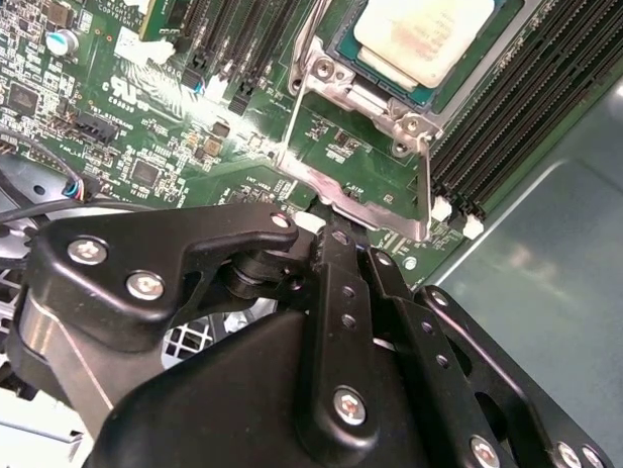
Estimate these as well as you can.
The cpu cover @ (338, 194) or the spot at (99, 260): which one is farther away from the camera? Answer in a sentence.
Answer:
It's the cpu cover @ (338, 194).
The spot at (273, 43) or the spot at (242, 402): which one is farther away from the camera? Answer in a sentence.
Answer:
It's the spot at (273, 43).
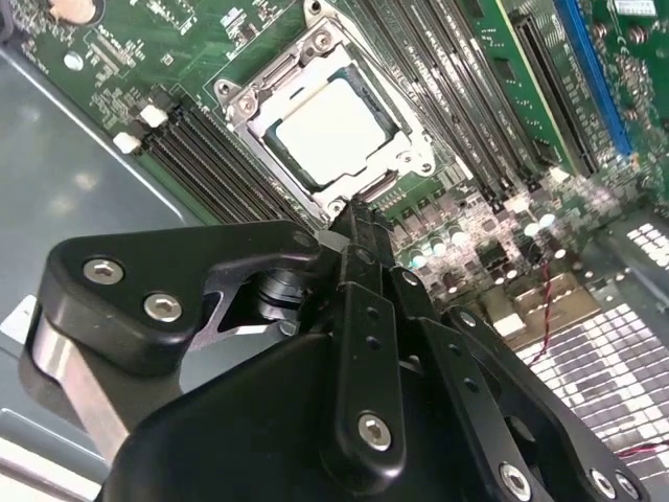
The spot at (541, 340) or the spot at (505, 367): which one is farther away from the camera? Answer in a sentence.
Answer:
It's the spot at (541, 340).
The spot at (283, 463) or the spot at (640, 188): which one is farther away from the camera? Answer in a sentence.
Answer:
It's the spot at (640, 188).
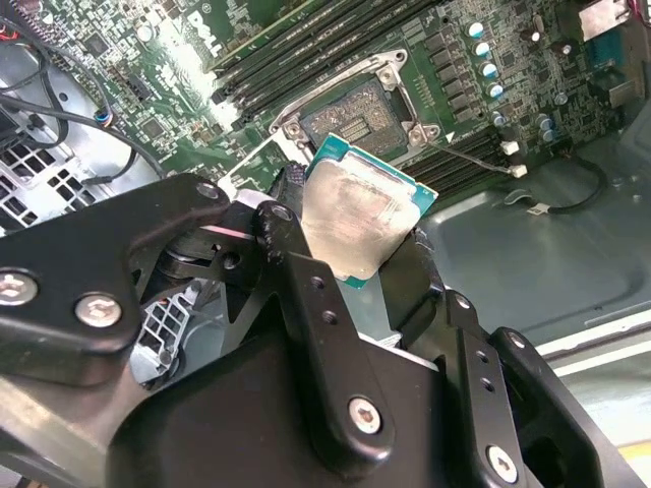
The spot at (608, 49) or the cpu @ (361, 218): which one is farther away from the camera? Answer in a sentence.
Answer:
It's the spot at (608, 49).
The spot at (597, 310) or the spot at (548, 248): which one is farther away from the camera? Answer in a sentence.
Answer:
It's the spot at (548, 248).
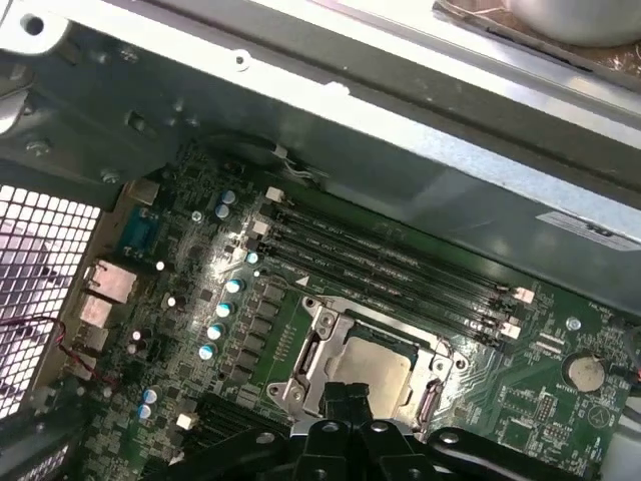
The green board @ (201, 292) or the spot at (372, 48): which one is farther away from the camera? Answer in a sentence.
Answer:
It's the green board @ (201, 292).
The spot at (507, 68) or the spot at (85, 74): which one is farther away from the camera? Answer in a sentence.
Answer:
It's the spot at (507, 68).
